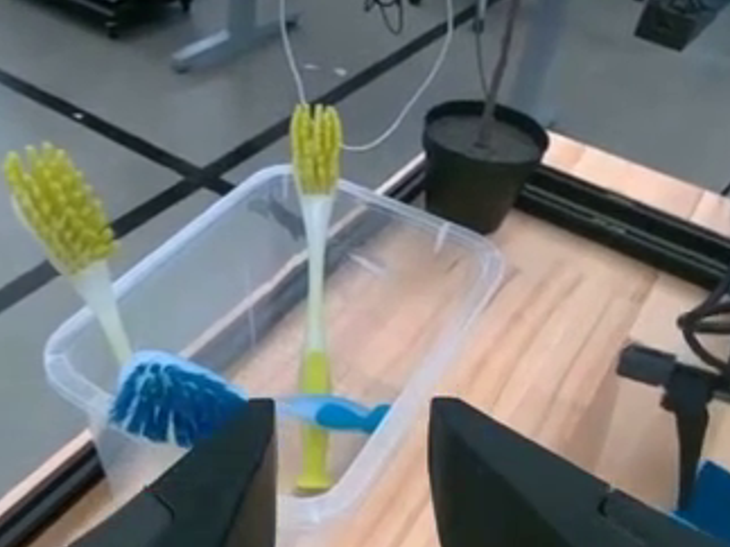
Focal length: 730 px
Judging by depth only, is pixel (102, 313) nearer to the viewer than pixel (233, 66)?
yes
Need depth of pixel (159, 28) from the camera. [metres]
In camera coordinates, pixel (159, 28) has a depth of 3.1 m.
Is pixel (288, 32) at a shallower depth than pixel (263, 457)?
no
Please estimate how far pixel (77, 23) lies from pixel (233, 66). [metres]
Pixel (77, 23) and pixel (233, 66) sit about 0.7 m from each other.
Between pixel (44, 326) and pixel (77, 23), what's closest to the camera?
Between pixel (77, 23) and pixel (44, 326), the nearer to the camera turns out to be pixel (44, 326).
